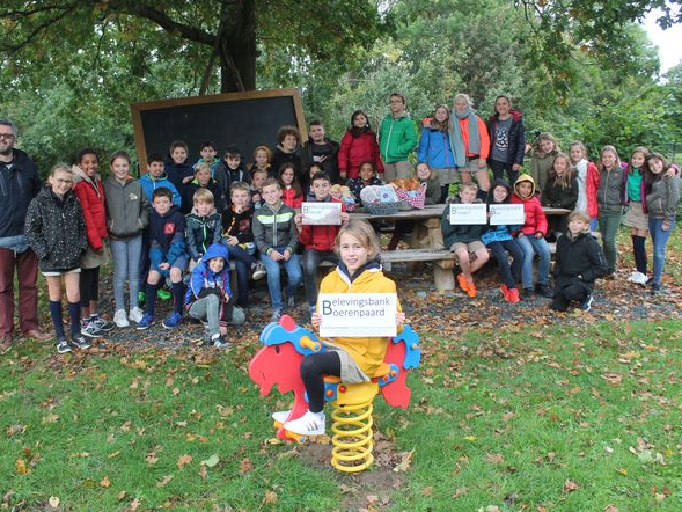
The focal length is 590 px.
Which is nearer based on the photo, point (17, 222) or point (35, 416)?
point (35, 416)

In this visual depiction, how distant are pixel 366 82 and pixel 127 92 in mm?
13898

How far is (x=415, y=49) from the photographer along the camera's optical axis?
3087cm

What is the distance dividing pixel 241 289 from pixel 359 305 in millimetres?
3743

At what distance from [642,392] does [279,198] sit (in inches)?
164

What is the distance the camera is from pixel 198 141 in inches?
401

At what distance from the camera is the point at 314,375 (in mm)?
3613

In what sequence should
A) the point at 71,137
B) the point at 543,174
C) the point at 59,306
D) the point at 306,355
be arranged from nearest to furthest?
1. the point at 306,355
2. the point at 59,306
3. the point at 543,174
4. the point at 71,137

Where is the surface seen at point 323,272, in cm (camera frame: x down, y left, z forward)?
(22, 23, 762)

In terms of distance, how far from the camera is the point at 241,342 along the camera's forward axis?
6.21 meters

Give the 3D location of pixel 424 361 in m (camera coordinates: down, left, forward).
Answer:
(1.00, -0.79, 5.60)

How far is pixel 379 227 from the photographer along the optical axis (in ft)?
29.2

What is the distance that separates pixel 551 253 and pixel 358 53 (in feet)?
32.7

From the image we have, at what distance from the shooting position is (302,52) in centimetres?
1437

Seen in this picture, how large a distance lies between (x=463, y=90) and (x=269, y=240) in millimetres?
25548

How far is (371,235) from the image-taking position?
3.77m

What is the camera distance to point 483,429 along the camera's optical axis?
4.35 m

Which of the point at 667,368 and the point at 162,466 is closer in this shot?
the point at 162,466

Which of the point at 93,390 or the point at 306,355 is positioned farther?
the point at 93,390

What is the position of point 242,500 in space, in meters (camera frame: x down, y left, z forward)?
(1.51, 0.61, 3.61)

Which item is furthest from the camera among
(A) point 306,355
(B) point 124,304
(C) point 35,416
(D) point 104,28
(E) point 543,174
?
(D) point 104,28

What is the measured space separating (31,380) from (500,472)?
4205mm

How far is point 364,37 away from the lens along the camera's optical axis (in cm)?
1202
